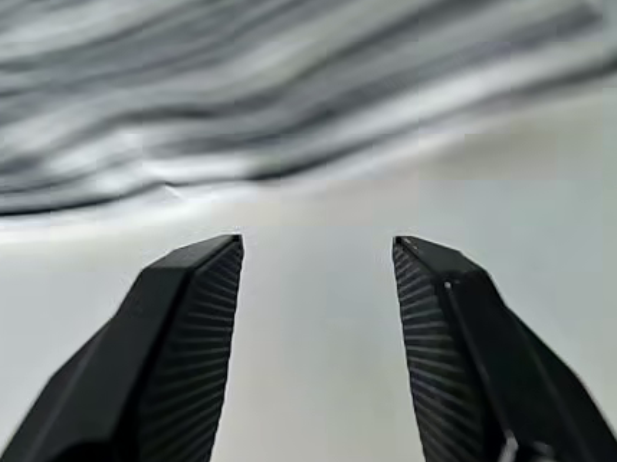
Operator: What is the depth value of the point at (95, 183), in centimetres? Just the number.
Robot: 15.5
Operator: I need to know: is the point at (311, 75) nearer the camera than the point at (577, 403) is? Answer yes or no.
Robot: No
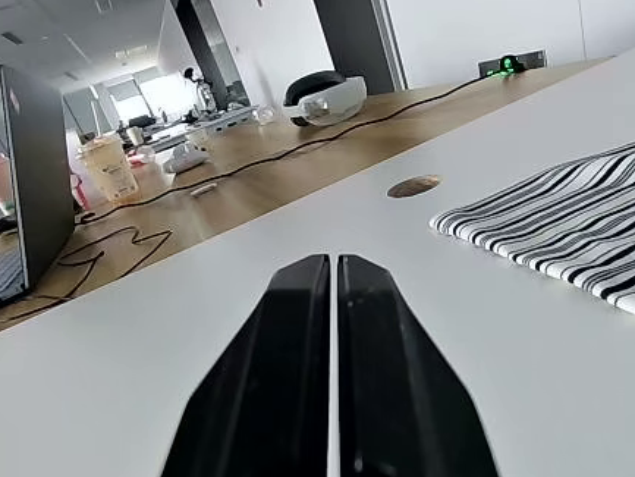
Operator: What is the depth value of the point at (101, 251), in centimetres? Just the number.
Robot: 59.1
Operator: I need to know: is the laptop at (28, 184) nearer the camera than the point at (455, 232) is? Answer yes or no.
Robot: No
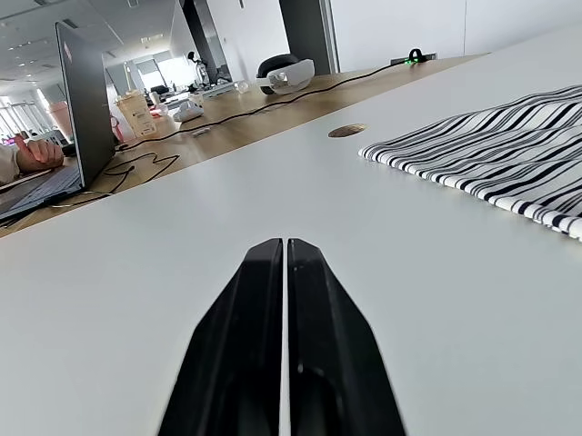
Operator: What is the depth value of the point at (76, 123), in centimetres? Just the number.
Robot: 42.8
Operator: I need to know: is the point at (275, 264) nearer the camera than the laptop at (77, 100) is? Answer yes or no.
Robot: Yes
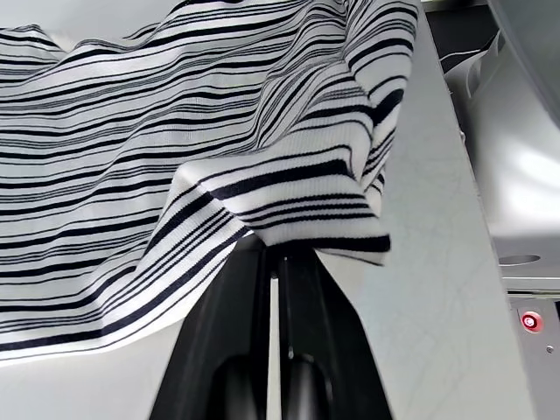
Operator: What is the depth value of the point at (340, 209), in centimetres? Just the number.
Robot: 8.4
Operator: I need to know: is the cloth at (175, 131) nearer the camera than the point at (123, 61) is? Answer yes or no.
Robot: Yes
